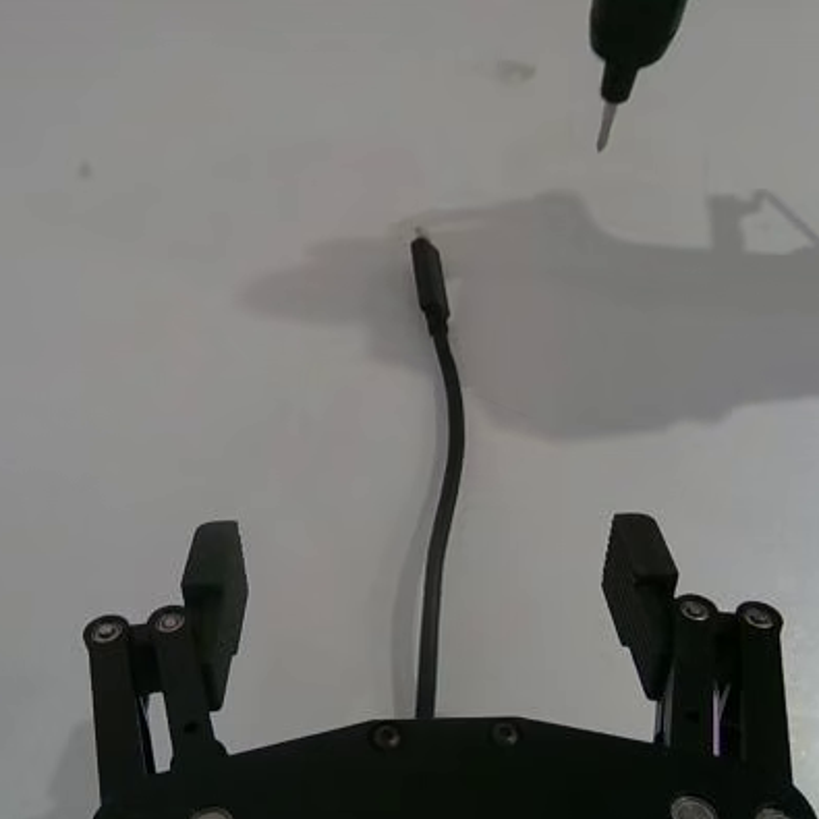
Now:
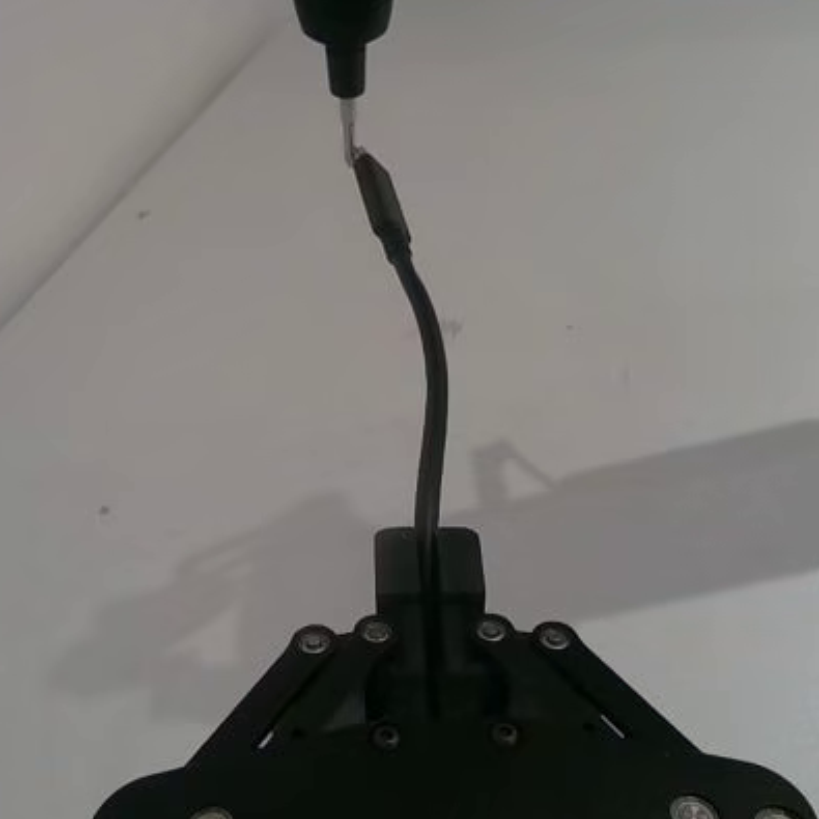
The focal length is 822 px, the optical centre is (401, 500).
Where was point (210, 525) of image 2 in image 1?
[213, 211]
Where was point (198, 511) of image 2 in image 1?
[201, 192]
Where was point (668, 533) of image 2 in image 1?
[727, 331]
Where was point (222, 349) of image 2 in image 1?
[254, 25]
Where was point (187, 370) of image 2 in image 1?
[208, 38]
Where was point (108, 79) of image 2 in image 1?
out of view
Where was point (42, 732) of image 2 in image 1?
out of view
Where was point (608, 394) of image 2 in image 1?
[689, 176]
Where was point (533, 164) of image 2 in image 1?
out of view
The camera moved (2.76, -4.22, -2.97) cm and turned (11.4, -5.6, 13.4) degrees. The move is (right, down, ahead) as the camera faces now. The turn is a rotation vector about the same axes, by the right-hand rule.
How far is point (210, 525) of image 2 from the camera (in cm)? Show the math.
In image 1: (213, 211)
Lens distortion: small
With the camera's turn undone = (213, 211) rotated by (-11.4, 5.6, -13.4) degrees = (262, 426)
Disparity in y = 426 − 525 = -99 px
Pixels from centre = 426 − 500 = -74 px
Depth = (focal length × move down − pixels from centre × move ahead) ÷ disparity = (822 × (-4.22) − (-74) × (-2.97)) ÷ (-99) = (-3468.84 − 219.78) ÷ (-99) = -3688.62 ÷ (-99) = 37.3 cm
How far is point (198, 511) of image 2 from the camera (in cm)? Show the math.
In image 1: (201, 192)
Lens distortion: small
With the camera's turn undone = (201, 192) rotated by (-11.4, 5.6, -13.4) degrees = (248, 412)
Disparity in y = 412 − 511 = -99 px
Pixels from centre = 412 − 500 = -88 px
Depth = (focal length × move down − pixels from centre × move ahead) ÷ disparity = (822 × (-4.22) − (-88) × (-2.97)) ÷ (-99) = (-3468.84 − 261.36) ÷ (-99) = -3730.2 ÷ (-99) = 37.7 cm
